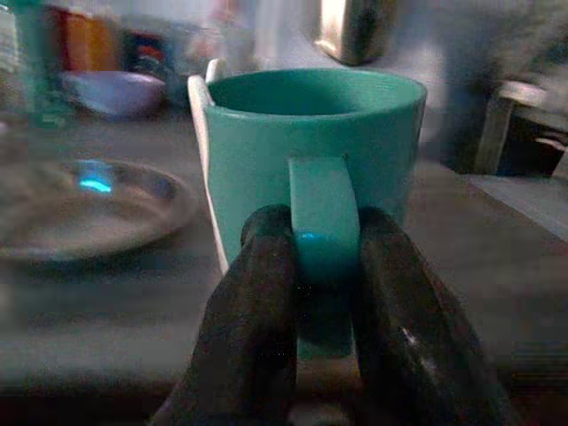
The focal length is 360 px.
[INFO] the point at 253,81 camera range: 17 cm
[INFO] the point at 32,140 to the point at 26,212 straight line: 26 cm
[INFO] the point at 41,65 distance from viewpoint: 48 cm
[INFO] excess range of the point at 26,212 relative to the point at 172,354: 9 cm
